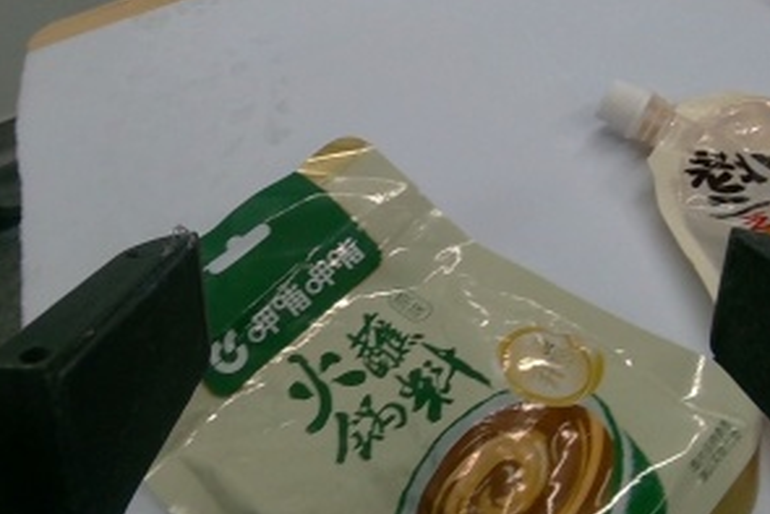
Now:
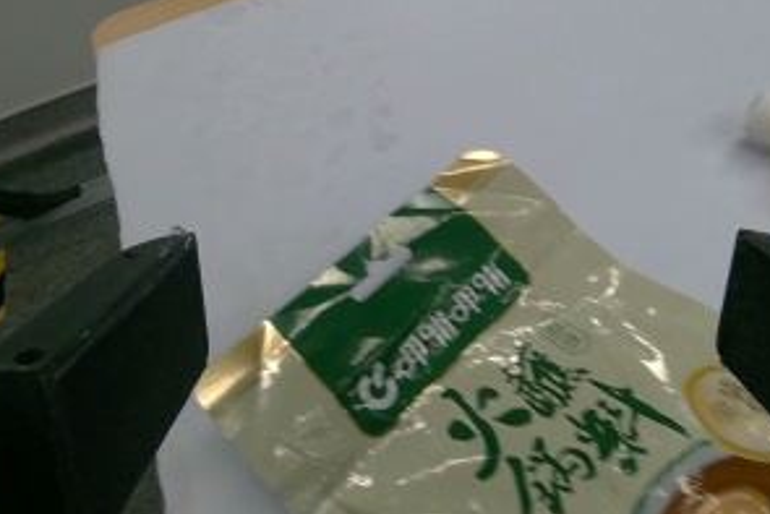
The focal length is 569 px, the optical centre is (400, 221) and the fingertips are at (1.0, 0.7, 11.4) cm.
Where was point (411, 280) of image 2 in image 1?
[268, 255]
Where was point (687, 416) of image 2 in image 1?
[495, 370]
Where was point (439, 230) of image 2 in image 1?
[300, 210]
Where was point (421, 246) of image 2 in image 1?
[280, 224]
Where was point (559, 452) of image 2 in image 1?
[382, 407]
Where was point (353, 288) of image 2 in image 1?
[211, 262]
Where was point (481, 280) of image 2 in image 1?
[336, 255]
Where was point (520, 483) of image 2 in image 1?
[342, 435]
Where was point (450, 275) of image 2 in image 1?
[307, 250]
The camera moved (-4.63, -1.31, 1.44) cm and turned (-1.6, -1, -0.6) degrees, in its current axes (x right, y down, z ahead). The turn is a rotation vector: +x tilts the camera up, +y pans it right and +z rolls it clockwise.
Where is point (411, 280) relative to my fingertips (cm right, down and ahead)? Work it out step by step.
Match in image 1: (268, 255)
Lens distortion: small
Corrected for the turn = (268, 255) rotated by (1.6, 1, 0.6) degrees = (278, 238)
Shift in x = 278 - 411 = -133 px
Pixels from centre = 278 - 400 = -122 px
Depth = (focal length * move right - pixels from centre * move ahead) / shift = (569 * (-4.63) - (-122) * 1.44) / (-133) = (-2634.47 - (-175.68)) / (-133) = -2458.79 / (-133) = 18.5 cm
Right of the camera = (x - centre x) * depth / focal length = (411 - 400) * 18.5 / 569 = 0.4 cm
Down from the camera = (y - centre y) * depth / focal length = (280 - 221) * 18.5 / 569 = 1.9 cm
From the fingertips = (right, down, depth) - fingertips = (0.4, 1.9, 18.5) - (1.0, 0.7, 11.4) = (-0.6, 1.2, 7.1) cm
Would closing now pinch that exact spot? no
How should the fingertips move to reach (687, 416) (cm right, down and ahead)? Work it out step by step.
Match in image 1: (495, 370)
Lens distortion: small
Corrected for the turn = (495, 370) rotated by (1.6, 1, 0.6) degrees = (503, 355)
Shift in x = 503 - 687 = -184 px
Pixels from centre = 503 - 400 = 103 px
Depth = (focal length * move right - pixels from centre * move ahead) / shift = (569 * (-4.63) - 103 * 1.44) / (-184) = (-2634.47 - 148.32) / (-184) = -2782.79 / (-184) = 15.1 cm
Right of the camera = (x - centre x) * depth / focal length = (687 - 400) * 15.1 / 569 = 7.6 cm
Down from the camera = (y - centre y) * depth / focal length = (416 - 221) * 15.1 / 569 = 5.2 cm
From the fingertips = (right, down, depth) - fingertips = (7.6, 5.2, 15.1) - (1.0, 0.7, 11.4) = (6.6, 4.5, 3.7) cm
Would closing now pinch that exact spot? no
